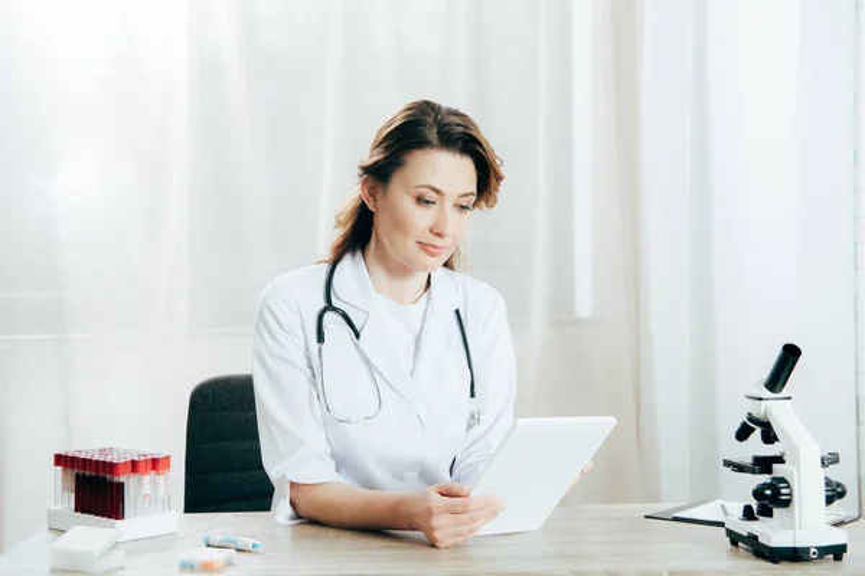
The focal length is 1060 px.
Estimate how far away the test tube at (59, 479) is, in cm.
180.7
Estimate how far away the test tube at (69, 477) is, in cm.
179.0
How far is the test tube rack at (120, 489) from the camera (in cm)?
172.1
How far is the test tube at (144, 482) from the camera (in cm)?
171.6
